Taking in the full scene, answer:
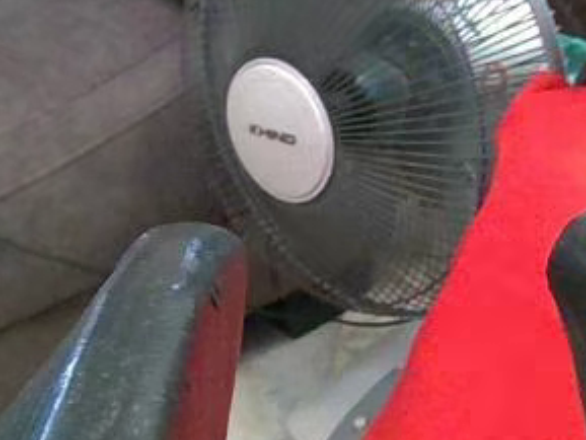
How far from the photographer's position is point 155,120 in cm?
72.0

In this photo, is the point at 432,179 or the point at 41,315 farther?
the point at 41,315

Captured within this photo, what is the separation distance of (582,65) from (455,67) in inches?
4.16

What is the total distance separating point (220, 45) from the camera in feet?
1.95

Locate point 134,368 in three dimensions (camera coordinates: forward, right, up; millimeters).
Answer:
(69, -13, -12)

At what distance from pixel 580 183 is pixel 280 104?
0.23 m

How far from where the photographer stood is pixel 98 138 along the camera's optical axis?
69.7 centimetres

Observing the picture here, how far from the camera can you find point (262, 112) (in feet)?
1.84

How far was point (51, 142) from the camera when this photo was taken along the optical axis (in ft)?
2.23

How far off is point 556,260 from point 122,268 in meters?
0.05

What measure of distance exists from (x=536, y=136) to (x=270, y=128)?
0.21 m

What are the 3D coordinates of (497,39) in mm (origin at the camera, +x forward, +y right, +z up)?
(493, 125, 111)

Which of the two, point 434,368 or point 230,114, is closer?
point 434,368

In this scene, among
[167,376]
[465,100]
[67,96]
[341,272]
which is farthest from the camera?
[67,96]

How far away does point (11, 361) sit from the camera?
74.9 centimetres

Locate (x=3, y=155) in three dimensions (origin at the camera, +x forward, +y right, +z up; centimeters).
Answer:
(66.3, -22.9, 5.1)

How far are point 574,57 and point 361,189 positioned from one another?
0.535 ft

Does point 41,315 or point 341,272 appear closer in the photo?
point 341,272

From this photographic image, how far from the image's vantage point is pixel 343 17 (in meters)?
0.56

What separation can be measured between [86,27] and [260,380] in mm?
426

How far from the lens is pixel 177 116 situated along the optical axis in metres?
0.73

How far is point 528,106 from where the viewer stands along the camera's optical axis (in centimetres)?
42.6

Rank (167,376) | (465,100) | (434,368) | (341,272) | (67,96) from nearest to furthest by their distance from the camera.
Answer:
(167,376), (434,368), (465,100), (341,272), (67,96)
